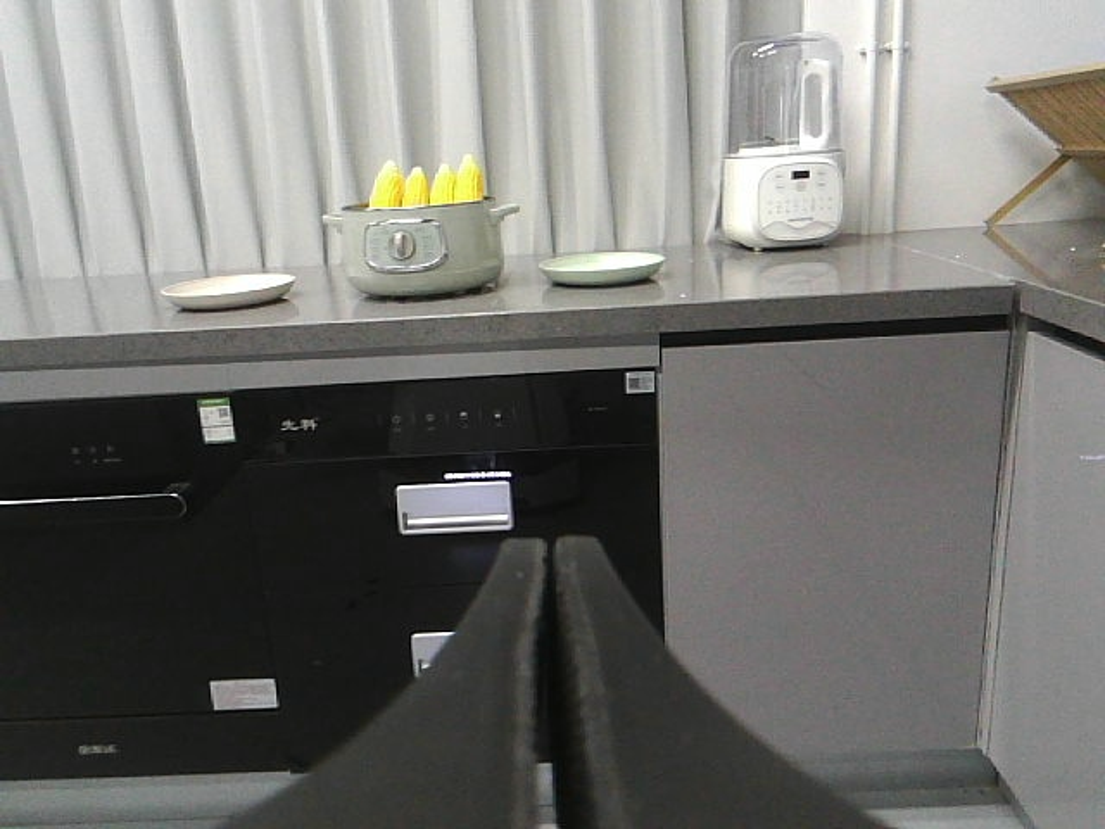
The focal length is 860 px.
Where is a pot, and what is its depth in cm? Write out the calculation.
Position in the image: (435, 249)
Edges: (342, 253), (499, 245)
Size in the image = √((499 − 342)² + (253 − 245)²) = 157 px
Real size ≈ 23.2 cm
Distance = focal length × real size / size in the image = 860 × 23.2 / 157 = 127.1 cm
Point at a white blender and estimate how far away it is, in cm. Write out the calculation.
Position in the image: (784, 159)
Edges: (782, 37), (782, 246)
Size in the image = 246 − 37 = 209 px
Real size ≈ 35.7 cm
Distance = focal length × real size / size in the image = 860 × 35.7 / 209 = 146.9 cm
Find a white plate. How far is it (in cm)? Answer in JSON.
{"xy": [244, 289], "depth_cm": 139.2}
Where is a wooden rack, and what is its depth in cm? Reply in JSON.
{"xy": [1060, 102], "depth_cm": 144.6}
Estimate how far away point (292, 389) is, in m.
1.185
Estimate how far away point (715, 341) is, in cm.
115.2
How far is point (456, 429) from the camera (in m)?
1.197
